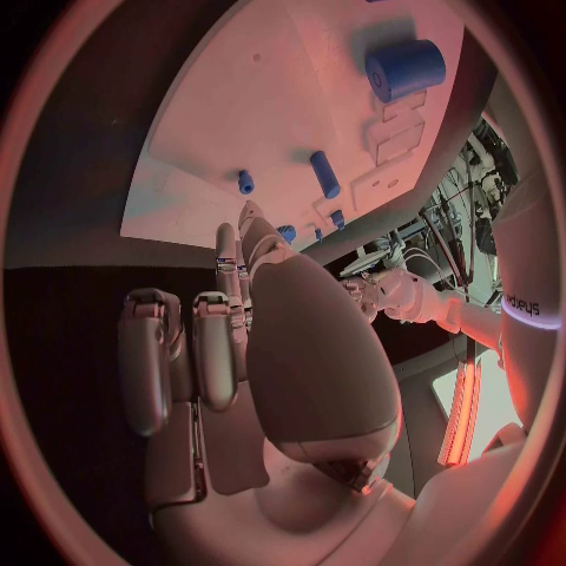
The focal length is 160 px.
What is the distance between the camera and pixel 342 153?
153 mm

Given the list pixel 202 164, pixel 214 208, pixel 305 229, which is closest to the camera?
pixel 202 164

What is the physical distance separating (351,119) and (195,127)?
13.7 centimetres

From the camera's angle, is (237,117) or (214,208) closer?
(237,117)

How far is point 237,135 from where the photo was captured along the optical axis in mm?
103

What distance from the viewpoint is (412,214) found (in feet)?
1.575

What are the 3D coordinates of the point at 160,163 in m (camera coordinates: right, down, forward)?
(-0.093, -0.075, 0.091)

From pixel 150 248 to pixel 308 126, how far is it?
0.718 ft

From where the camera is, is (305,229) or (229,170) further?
(305,229)

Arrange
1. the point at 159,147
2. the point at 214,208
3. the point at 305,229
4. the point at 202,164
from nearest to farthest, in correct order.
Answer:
the point at 159,147, the point at 202,164, the point at 214,208, the point at 305,229

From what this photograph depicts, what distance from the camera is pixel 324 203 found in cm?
23.7

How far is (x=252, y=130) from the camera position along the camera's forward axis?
103mm

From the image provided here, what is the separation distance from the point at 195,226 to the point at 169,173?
0.269ft

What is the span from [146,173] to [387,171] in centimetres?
29.9

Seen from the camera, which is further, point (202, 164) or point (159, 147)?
point (202, 164)

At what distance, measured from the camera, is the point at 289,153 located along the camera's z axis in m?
0.137

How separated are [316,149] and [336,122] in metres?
0.031

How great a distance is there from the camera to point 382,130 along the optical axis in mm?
115

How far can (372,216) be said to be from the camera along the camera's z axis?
0.380 m

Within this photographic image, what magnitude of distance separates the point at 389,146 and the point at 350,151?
0.152 ft

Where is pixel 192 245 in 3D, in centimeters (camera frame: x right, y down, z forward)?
(-13.0, -4.4, 21.5)

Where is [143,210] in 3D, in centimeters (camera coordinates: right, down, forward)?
(-13.5, -5.7, 11.7)

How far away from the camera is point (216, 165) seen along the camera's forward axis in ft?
0.393
